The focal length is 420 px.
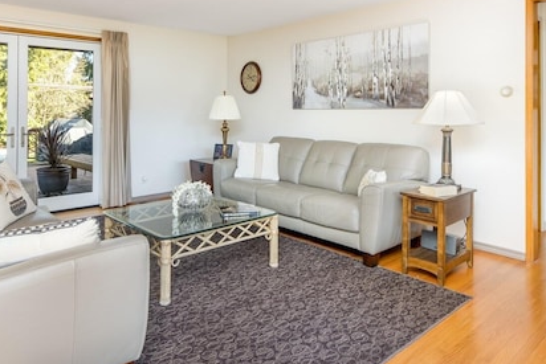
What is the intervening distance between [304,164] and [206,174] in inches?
54.4

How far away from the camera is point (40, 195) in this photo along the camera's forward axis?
495cm

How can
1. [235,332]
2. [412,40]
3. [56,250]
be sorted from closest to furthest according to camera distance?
[56,250], [235,332], [412,40]

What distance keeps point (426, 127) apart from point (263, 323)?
249 centimetres

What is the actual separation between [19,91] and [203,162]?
215cm

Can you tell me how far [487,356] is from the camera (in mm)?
2053

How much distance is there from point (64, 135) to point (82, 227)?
3.68 meters

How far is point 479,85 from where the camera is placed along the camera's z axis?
3.48 m

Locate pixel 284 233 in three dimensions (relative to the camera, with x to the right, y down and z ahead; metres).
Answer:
(0.11, 0.49, 4.15)

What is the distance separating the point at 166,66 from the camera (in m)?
5.60

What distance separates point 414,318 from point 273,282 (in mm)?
950

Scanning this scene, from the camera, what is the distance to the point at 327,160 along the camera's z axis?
4.24 m

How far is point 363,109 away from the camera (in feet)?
14.4

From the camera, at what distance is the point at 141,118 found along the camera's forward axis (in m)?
5.45

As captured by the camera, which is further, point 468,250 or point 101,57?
point 101,57

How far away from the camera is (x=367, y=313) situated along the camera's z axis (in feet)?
8.18

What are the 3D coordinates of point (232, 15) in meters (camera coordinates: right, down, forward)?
(-0.46, -1.91, 4.66)

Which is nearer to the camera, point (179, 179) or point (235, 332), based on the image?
point (235, 332)

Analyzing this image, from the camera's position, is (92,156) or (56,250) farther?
(92,156)

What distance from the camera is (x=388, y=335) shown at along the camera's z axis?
7.37ft

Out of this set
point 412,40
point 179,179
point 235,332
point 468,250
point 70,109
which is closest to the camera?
point 235,332

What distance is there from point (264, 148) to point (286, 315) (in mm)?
2436

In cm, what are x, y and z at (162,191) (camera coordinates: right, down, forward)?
(-150, 11, 580)
